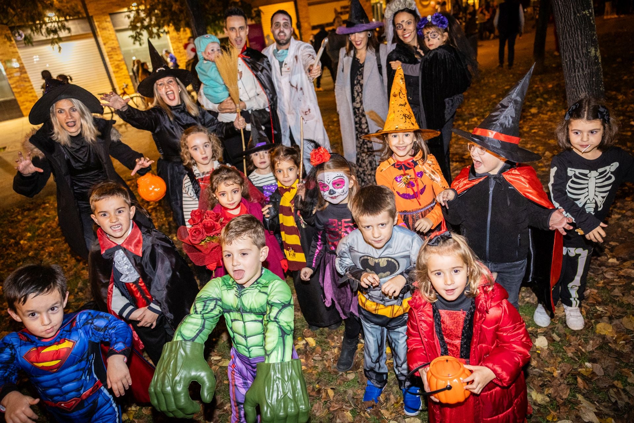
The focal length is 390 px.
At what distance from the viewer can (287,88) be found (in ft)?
18.5

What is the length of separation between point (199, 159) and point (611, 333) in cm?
443

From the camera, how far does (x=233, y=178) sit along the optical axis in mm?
3783

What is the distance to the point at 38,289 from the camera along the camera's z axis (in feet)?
8.45

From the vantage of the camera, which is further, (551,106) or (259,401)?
(551,106)

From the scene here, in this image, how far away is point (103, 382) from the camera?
9.46 feet

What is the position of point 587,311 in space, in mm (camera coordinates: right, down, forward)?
(2749, 1016, 3949)

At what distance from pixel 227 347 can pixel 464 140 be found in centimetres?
726

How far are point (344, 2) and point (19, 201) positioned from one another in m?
24.0

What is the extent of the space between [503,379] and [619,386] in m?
1.72

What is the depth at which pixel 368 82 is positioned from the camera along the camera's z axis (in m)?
5.26

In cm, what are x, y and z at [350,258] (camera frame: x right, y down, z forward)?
(28, 39, 317)

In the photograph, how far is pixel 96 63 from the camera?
22.8 m

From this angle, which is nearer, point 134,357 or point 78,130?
point 134,357

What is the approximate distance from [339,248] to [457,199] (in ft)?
3.74

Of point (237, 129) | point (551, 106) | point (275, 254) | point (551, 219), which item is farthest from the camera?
point (551, 106)

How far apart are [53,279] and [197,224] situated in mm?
1103

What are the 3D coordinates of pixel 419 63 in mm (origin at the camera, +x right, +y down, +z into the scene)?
(1322, -1899, 4988)

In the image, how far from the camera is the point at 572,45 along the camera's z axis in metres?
5.20

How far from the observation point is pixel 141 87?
15.9ft

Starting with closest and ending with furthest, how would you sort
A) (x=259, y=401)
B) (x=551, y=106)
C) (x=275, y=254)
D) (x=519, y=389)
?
(x=259, y=401)
(x=519, y=389)
(x=275, y=254)
(x=551, y=106)

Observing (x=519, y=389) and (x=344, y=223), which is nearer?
(x=519, y=389)

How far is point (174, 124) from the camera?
15.7 feet
